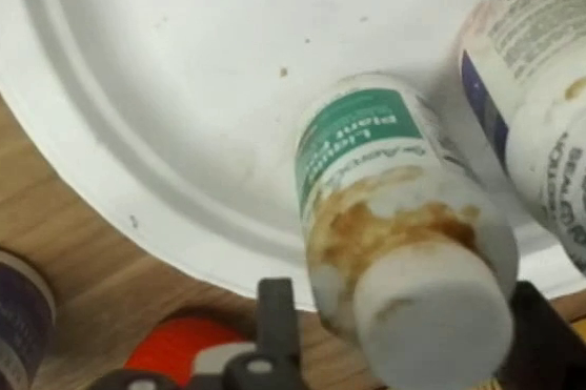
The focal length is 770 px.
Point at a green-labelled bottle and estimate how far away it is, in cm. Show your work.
Location: (380, 186)
Edges: (315, 302), (480, 185)
Apparent size = √((480 - 315)² + (302 - 185)²) = 202 px
True size ≈ 4.0 cm
Depth = focal length × true size / apparent size = 770 × 4.0 / 202 = 15.2 cm
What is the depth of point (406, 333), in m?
0.133
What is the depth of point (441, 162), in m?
0.159
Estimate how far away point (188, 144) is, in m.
0.203
